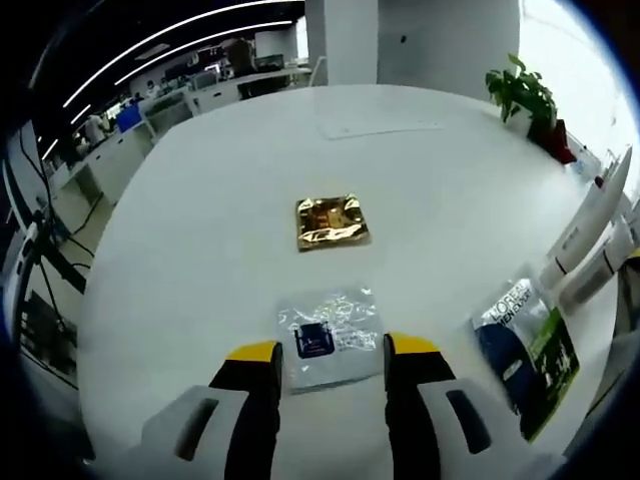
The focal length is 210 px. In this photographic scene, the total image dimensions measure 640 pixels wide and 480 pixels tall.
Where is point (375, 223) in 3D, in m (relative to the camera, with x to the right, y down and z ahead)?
(0.053, -0.015, 0.198)

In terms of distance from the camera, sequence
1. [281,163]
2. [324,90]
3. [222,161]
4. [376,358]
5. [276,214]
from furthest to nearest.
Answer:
[324,90] > [222,161] > [281,163] > [276,214] > [376,358]

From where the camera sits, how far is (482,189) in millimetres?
229

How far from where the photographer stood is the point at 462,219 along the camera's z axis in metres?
0.195

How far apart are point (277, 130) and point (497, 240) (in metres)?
0.408

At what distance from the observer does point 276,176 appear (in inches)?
10.33

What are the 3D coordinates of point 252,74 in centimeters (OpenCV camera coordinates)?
(-93.1, -224.2, 213.5)

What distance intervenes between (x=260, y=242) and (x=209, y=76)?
4.021 m

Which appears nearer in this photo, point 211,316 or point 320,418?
point 320,418

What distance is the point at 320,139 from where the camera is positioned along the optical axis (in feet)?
1.082

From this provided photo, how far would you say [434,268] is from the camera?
0.161 meters

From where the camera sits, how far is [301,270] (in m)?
0.170

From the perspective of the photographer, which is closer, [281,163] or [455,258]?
[455,258]

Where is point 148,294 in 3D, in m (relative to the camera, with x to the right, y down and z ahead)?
(-0.174, 0.055, 0.158)

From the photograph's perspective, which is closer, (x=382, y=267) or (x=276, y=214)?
(x=382, y=267)

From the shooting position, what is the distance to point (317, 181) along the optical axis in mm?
249

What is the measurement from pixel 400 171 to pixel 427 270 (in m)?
0.150

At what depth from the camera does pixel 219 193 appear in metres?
0.250

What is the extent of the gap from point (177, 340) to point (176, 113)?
173.7 centimetres

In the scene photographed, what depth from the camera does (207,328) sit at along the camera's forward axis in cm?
13.9

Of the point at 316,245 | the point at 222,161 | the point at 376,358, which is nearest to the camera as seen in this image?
the point at 376,358

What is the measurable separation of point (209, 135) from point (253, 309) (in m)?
0.464

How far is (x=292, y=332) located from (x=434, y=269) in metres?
0.124
